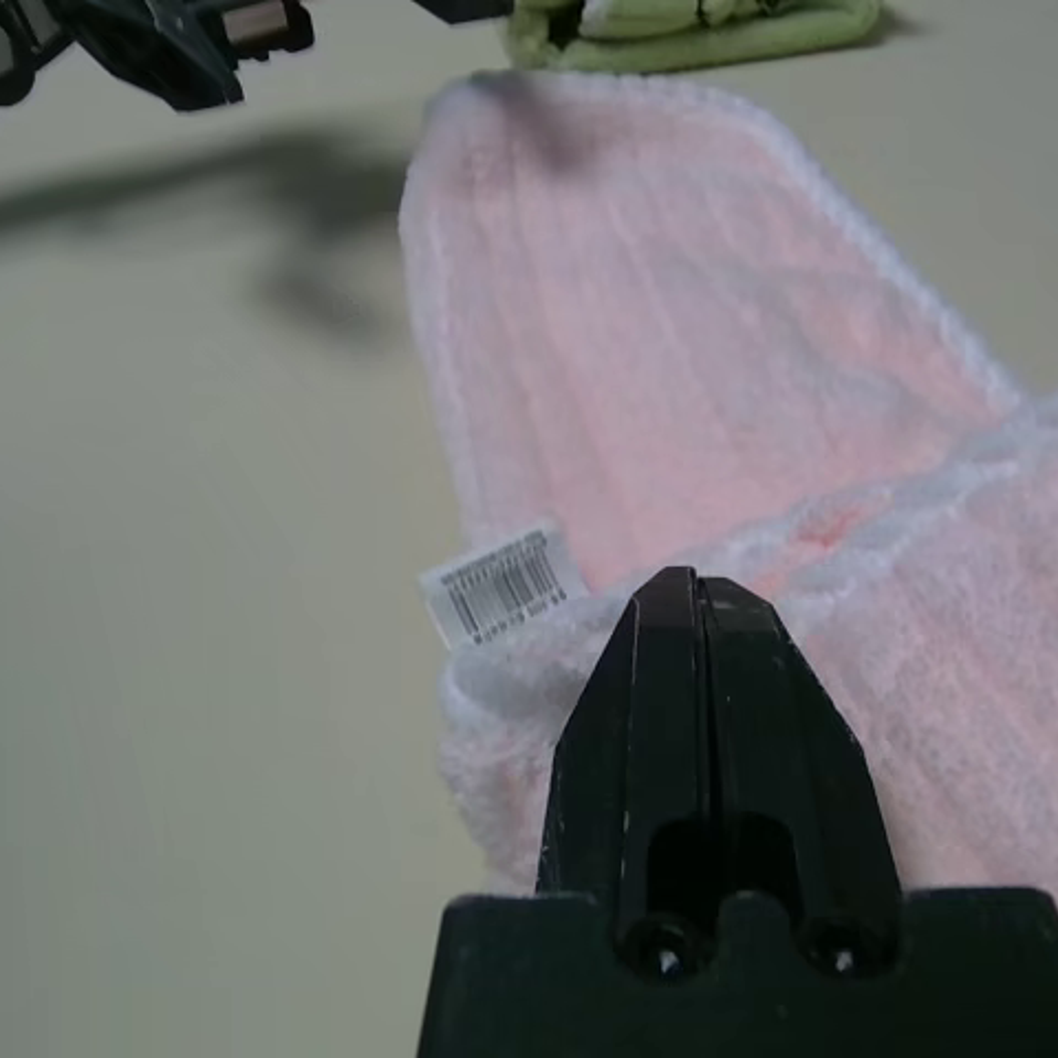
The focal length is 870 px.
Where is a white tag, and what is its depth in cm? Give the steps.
Position in the image: (488, 594)
Opposite edges: (432, 618), (570, 554)
Apparent size = sqrt((570 - 432)^2 + (618 - 554)^2) = 152 px
Physical size ≈ 2.5 cm
Distance from the camera = focal length * physical size / apparent size = 870 * 2.5 / 152 = 14.3 cm
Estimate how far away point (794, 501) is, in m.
0.15
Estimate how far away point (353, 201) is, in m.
0.30
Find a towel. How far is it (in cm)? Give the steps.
Position in the image: (620, 42)
Opposite edges: (503, 36), (867, 36)
Apparent size = 867 - 503 = 364 px
Physical size ≈ 15.7 cm
Distance from the camera = focal length * physical size / apparent size = 870 * 15.7 / 364 = 37.5 cm
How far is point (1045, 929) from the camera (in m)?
0.06
